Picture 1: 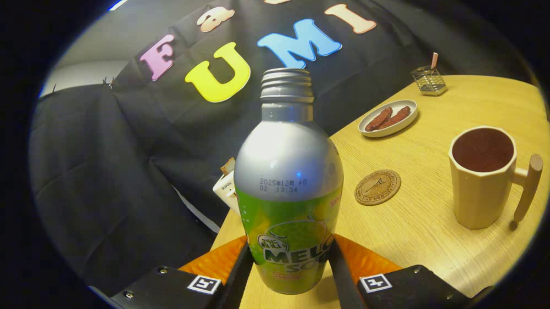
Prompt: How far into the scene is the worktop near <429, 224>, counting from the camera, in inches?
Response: 6.0 inches.

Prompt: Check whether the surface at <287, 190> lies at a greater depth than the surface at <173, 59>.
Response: No.

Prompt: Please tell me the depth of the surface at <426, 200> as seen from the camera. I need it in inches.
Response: 7.3 inches.

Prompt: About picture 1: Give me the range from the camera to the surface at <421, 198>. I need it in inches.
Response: 7.7 inches.

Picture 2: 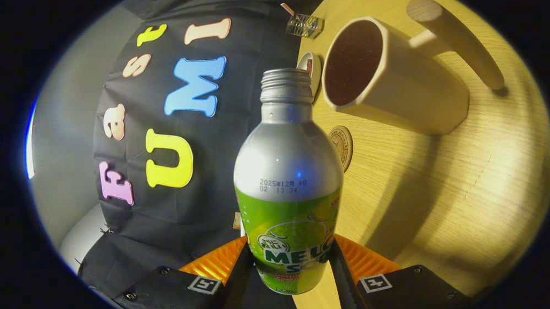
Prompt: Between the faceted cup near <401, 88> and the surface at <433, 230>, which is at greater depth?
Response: The surface at <433, 230>.

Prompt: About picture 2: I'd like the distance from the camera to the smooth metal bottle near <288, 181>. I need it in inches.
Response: 3.1 inches.

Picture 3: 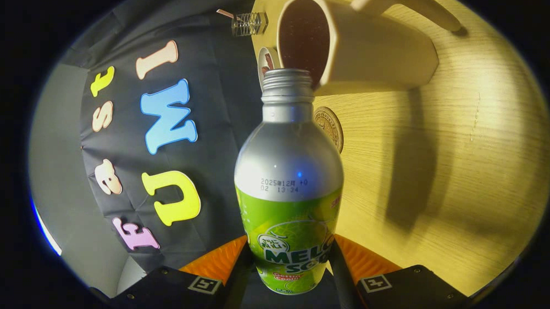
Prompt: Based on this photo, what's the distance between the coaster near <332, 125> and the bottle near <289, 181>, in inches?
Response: 9.2 inches.

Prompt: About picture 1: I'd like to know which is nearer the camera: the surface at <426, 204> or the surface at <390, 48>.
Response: The surface at <426, 204>.

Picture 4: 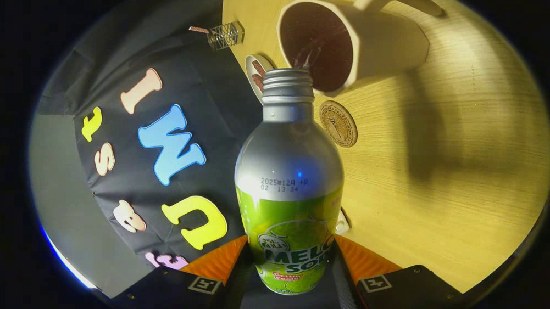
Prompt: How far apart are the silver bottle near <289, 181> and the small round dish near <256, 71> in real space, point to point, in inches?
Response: 21.1 inches.

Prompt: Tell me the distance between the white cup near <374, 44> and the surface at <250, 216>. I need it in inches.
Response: 5.4 inches.

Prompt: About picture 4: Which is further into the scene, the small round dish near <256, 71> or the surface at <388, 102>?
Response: The small round dish near <256, 71>.

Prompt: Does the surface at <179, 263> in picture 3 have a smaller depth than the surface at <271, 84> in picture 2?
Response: No.

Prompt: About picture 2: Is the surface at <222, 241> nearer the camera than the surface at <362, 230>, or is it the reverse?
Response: The surface at <362, 230>.

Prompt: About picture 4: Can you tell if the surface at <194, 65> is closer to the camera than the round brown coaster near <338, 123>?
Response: No.

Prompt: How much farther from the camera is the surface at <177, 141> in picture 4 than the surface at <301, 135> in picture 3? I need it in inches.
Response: 25.6 inches.

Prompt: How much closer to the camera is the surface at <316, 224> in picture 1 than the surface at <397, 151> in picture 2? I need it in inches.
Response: 3.7 inches.

